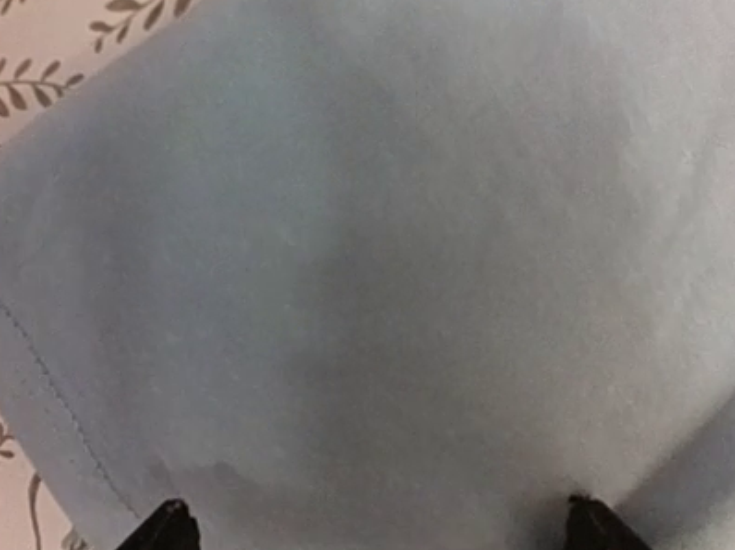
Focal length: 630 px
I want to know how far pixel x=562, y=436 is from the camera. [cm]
about 9 cm
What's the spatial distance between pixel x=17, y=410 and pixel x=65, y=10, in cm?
about 8 cm
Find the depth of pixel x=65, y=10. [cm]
about 9 cm
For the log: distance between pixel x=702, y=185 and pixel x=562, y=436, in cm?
about 4 cm
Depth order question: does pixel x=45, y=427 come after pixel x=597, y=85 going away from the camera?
yes
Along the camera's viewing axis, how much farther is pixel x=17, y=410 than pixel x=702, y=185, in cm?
about 4 cm
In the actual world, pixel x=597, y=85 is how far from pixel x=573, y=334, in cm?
about 3 cm
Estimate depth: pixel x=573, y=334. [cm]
about 9 cm
